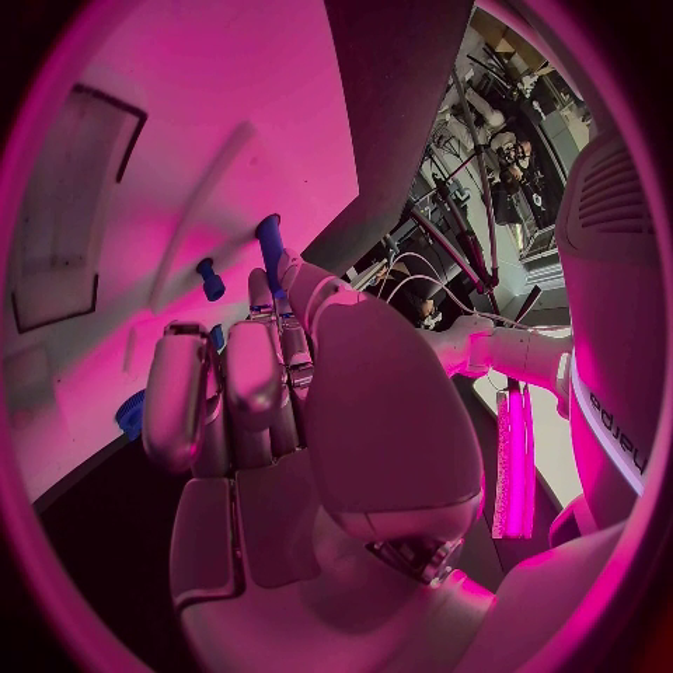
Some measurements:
Q1. I'd like the distance from the camera to the blue peg located at column 268, row 240.
A1. 11.3cm

Q2. I'd like the distance from the camera to the spot at pixel column 487, row 325.
A2. 36.3cm

Q3. I'd like the distance from the camera to the spot at pixel column 206, row 250.
A3. 9.5cm

Q4. I'd like the distance from the camera to the spot at pixel column 382, row 184.
A4. 22.2cm

